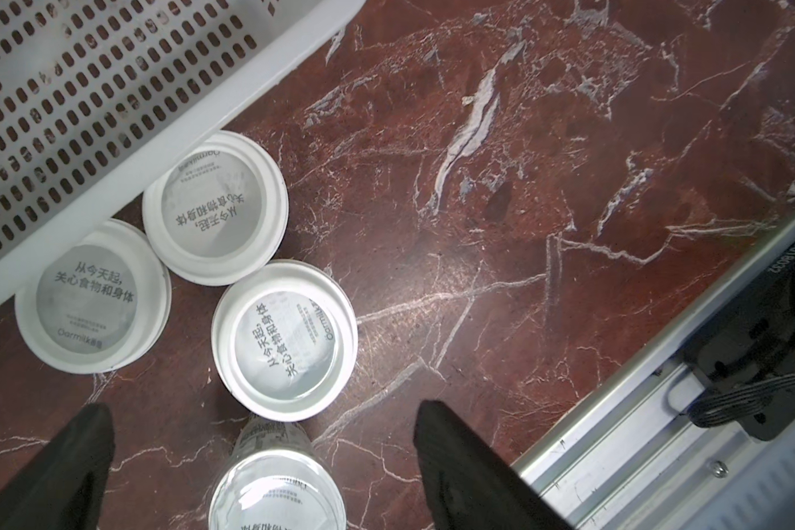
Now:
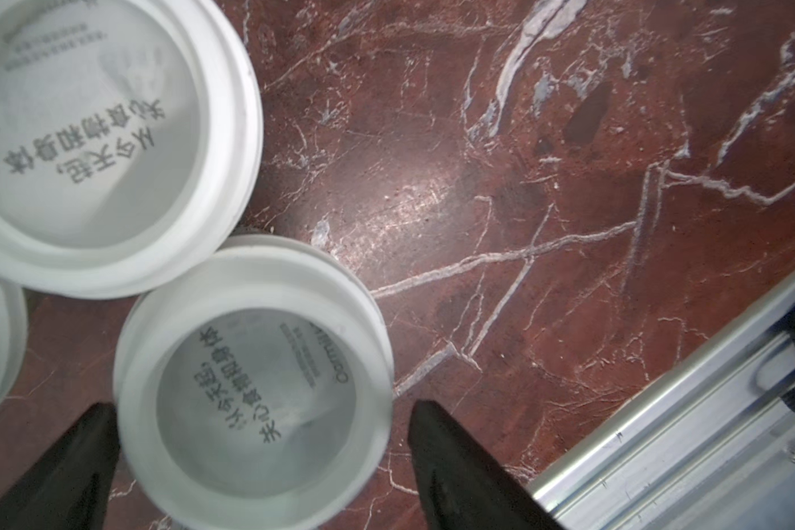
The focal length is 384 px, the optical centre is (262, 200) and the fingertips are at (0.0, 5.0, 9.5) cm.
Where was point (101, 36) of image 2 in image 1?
[219, 167]
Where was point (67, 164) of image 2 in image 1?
[199, 222]
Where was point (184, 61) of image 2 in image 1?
[254, 177]
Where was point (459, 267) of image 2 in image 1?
[421, 302]
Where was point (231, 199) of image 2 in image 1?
[273, 237]
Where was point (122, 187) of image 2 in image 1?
[222, 233]
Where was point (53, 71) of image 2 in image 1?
[198, 182]
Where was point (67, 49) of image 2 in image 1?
[205, 173]
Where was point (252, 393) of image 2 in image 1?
[282, 346]
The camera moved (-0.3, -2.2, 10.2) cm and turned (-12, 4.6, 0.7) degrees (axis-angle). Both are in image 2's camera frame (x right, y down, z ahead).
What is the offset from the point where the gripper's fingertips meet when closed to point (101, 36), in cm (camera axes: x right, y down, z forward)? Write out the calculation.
Same point in image 1: (219, 167)
Lens distortion: small
Corrected for the turn = (219, 167) rotated by (12, -4.6, -0.7) degrees = (184, 83)
Parallax in x = 184 − 101 = 83 px
Pixels from centre = 184 − 262 = -78 px
Depth = (focal length × move right − pixels from centre × move ahead) ÷ parallax = (384 × (-0.3) − (-78) × 10.2) ÷ 83 = (-115.2 − (-795.6)) ÷ 83 = 680.4 ÷ 83 = 8.2 cm
Right of the camera ≈ -3.4 cm
Down from the camera ≈ -3.3 cm
From the fingertips = (right, down, depth) − fingertips = (-3.4, -3.3, 8.2) − (0.0, 5.0, 9.5) = (-3.4, -8.3, -1.3) cm
Between the fingers? no
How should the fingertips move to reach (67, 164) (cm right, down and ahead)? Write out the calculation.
Same point in image 1: (199, 222)
Lens distortion: small
Corrected for the turn = (199, 222) rotated by (12, -4.6, -0.7) degrees = (166, 142)
Parallax in x = 166 − 67 = 99 px
Pixels from centre = 166 − 262 = -96 px
Depth = (focal length × move right − pixels from centre × move ahead) ÷ parallax = (384 × (-0.3) − (-96) × 10.2) ÷ 99 = (-115.2 − (-979.2)) ÷ 99 = 864 ÷ 99 = 8.7 cm
Right of the camera = (x − centre x) × depth ÷ focal length = (67 − 262) × 8.7 ÷ 384 = -4.4 cm
Down from the camera = (y − centre y) × depth ÷ focal length = (164 − 200) × 8.7 ÷ 384 = -0.8 cm
From the fingertips = (right, down, depth) − fingertips = (-4.4, -0.8, 8.7) − (0.0, 5.0, 9.5) = (-4.4, -5.8, -0.8) cm
Between the fingers? no
